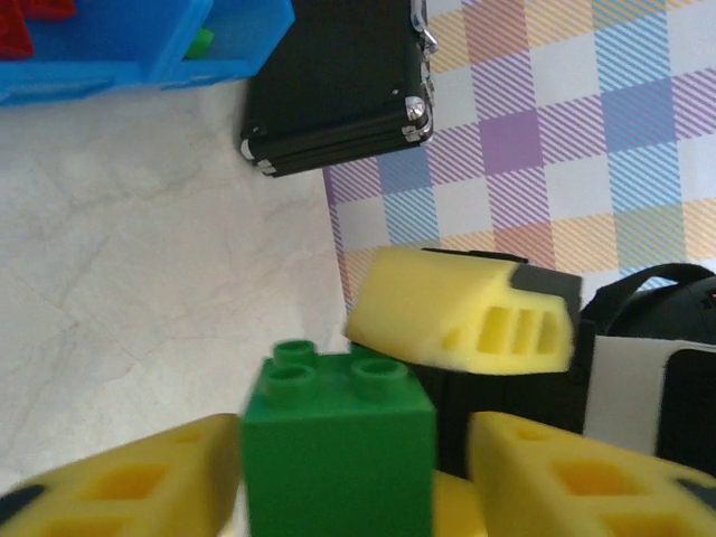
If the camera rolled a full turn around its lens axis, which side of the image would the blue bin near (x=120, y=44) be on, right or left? left
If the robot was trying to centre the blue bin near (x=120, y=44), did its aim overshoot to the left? no
